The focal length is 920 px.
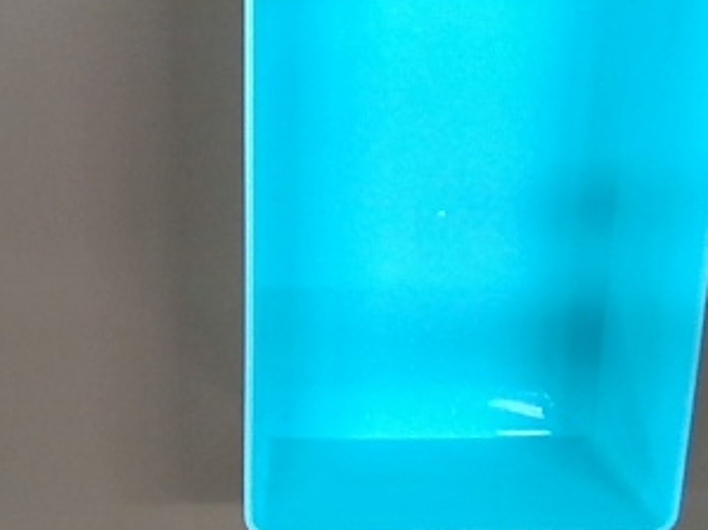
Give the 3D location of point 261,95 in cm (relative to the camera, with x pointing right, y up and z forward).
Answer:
(-5.0, 9.1, 48.8)

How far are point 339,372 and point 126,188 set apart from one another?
16.3 cm

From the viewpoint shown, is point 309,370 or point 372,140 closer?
point 372,140

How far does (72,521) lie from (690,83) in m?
0.421

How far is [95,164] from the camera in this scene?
0.489 metres

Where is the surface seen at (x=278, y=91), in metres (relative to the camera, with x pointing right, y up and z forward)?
(-0.041, 0.094, 0.489)

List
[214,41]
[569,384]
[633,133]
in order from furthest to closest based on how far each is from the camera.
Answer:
[569,384] > [633,133] > [214,41]

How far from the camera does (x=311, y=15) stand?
1.577ft

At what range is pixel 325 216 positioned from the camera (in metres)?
0.513

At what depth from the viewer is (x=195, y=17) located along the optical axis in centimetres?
47.5

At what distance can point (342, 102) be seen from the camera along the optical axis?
19.52 inches

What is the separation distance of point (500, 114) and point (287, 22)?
0.417 feet

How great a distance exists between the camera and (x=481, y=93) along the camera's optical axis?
0.505 meters

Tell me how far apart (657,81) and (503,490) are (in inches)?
9.06

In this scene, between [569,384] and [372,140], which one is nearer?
[372,140]

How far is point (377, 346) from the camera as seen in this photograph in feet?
1.769

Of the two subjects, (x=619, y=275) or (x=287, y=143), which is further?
(x=619, y=275)

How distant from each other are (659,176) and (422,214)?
0.405ft

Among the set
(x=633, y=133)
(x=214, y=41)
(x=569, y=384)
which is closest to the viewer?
(x=214, y=41)

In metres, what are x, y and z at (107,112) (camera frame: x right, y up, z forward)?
(-0.134, 0.083, 0.483)

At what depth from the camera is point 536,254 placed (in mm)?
535

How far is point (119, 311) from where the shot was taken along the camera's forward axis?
51.3cm

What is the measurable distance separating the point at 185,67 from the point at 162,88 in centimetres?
1.7
